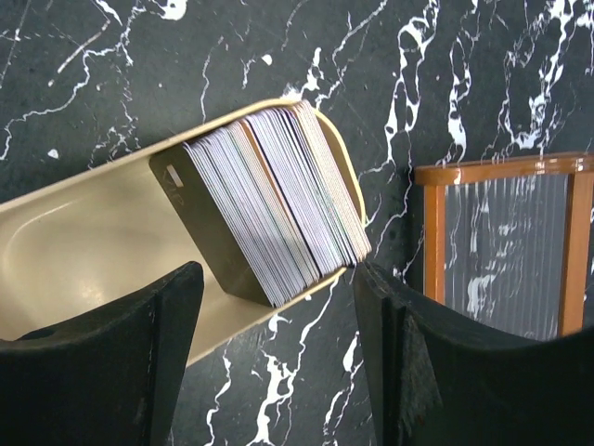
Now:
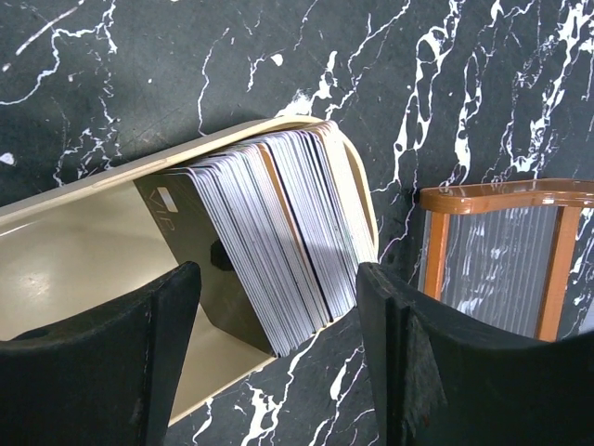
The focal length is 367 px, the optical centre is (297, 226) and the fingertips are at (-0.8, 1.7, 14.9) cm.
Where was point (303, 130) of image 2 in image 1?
[279, 108]
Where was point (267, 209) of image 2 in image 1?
[252, 175]
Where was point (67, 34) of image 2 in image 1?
[94, 54]
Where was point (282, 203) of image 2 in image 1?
[265, 169]
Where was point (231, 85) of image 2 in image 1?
[228, 84]
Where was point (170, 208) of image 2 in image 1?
[177, 184]
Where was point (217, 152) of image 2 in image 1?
[210, 132]
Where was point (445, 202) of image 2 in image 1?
[437, 174]
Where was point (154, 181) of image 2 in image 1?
[163, 162]
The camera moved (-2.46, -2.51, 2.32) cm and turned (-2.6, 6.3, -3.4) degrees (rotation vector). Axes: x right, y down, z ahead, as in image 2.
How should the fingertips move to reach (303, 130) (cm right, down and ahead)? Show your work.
In image 1: (279, 108)
Lens distortion: small
With the camera's turn undone = (279, 108) rotated by (2.6, -6.3, 3.4) degrees = (245, 86)
Disparity in x = 245 - 303 = -58 px
Pixels from centre = 245 - 297 = -52 px
Depth = (focal length * move right - pixels from centre * move ahead) / disparity = (367 * (-2.46) - (-52) * 2.32) / (-58) = (-902.82 - (-120.64)) / (-58) = -782.18 / (-58) = 13.5 cm
Right of the camera = (x - centre x) * depth / focal length = (303 - 297) * 13.5 / 367 = 0.2 cm
Down from the camera = (y - centre y) * depth / focal length = (130 - 226) * 13.5 / 367 = -3.5 cm
From the fingertips = (right, down, depth) - fingertips = (0.2, -3.5, 13.5) - (-0.8, 1.7, 14.9) = (1.0, -5.2, -1.4) cm
Between the fingers? no
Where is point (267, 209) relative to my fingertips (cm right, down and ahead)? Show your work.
In image 1: (252, 175)
Lens distortion: small
With the camera's turn undone = (252, 175) rotated by (2.6, -6.3, 3.4) degrees = (214, 153)
Disparity in y = 153 - 209 = -56 px
Pixels from centre = 153 - 226 = -73 px
Depth = (focal length * move down - pixels from centre * move ahead) / disparity = (367 * (-2.51) - (-73) * 2.32) / (-56) = (-921.17 - (-169.36)) / (-56) = -751.81 / (-56) = 13.4 cm
Right of the camera = (x - centre x) * depth / focal length = (267 - 297) * 13.4 / 367 = -1.1 cm
Down from the camera = (y - centre y) * depth / focal length = (209 - 226) * 13.4 / 367 = -0.6 cm
From the fingertips = (right, down, depth) - fingertips = (-1.1, -0.6, 13.4) - (-0.8, 1.7, 14.9) = (-0.3, -2.3, -1.5) cm
Between the fingers? no
